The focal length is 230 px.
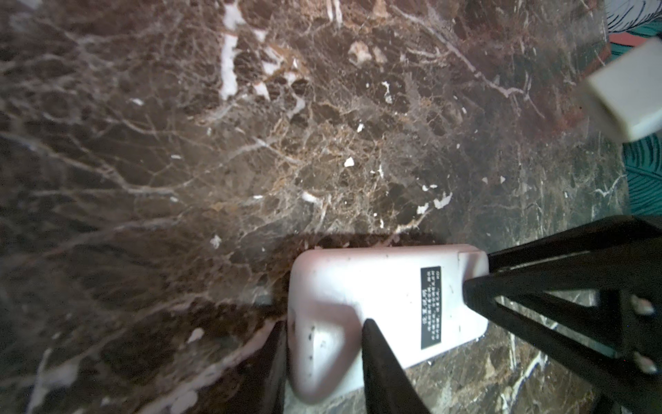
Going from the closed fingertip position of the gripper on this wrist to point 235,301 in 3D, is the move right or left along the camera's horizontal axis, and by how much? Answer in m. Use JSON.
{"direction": "left", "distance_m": 0.033}

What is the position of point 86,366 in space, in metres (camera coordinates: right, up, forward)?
(-0.071, -0.047, 0.069)

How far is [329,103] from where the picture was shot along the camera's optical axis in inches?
4.64

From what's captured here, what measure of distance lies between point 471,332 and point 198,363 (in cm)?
14.2

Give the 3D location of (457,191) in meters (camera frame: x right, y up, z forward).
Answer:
(0.096, 0.006, 0.166)

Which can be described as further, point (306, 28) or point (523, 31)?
point (523, 31)

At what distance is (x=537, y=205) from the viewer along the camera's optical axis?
0.232 m

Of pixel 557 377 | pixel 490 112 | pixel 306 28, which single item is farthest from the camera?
pixel 557 377

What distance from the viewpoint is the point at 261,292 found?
0.313 ft

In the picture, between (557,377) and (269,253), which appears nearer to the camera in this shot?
(269,253)

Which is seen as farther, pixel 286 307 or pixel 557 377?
pixel 557 377

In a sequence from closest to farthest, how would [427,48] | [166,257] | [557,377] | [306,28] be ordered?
1. [166,257]
2. [306,28]
3. [427,48]
4. [557,377]

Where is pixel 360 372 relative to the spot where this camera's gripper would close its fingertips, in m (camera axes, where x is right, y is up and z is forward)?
(0.016, -0.016, 0.002)

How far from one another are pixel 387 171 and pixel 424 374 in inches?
4.55

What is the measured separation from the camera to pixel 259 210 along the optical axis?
9.7 centimetres

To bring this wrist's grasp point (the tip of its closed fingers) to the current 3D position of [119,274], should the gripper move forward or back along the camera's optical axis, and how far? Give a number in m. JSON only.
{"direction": "back", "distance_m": 0.020}

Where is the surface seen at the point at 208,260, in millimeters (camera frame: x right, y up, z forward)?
(-43, -21, 87)

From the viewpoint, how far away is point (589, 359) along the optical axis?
0.101m

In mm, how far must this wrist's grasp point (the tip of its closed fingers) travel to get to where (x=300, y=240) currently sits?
37

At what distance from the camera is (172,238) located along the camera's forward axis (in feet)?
0.268

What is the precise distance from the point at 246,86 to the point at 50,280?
8.7 cm

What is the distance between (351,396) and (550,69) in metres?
0.380

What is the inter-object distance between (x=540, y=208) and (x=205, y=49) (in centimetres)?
31.0

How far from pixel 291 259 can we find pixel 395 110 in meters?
0.103

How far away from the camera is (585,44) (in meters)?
0.350

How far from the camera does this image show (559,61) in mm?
291

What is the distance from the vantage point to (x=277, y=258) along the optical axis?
10.0cm
